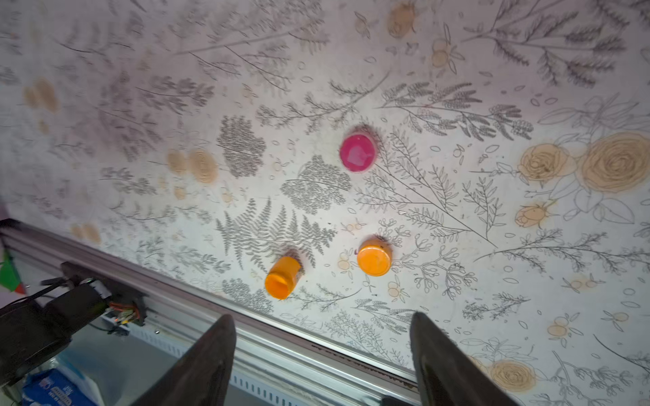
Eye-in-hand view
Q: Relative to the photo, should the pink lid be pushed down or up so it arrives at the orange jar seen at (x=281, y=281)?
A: down
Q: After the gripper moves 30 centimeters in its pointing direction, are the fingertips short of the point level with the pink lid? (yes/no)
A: no
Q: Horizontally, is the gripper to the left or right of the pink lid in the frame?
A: left
